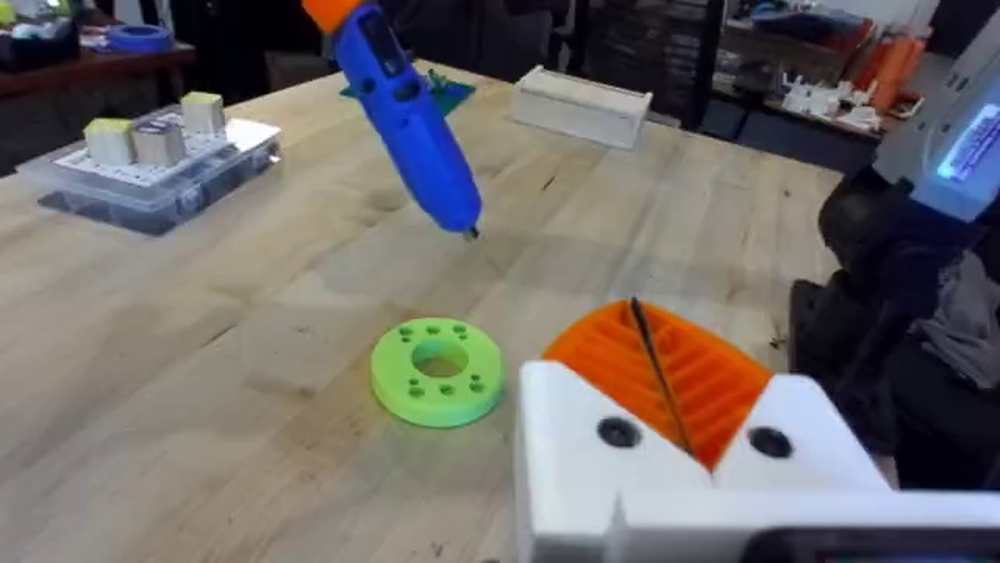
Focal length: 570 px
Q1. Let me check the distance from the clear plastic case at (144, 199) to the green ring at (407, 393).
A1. approx. 0.299 m

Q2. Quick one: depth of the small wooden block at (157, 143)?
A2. approx. 0.489 m

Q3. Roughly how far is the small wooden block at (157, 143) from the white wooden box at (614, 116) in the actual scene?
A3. approx. 0.563 m

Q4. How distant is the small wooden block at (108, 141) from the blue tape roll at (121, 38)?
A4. approx. 0.988 m

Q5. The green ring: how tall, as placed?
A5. approx. 0.022 m

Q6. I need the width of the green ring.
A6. approx. 0.084 m

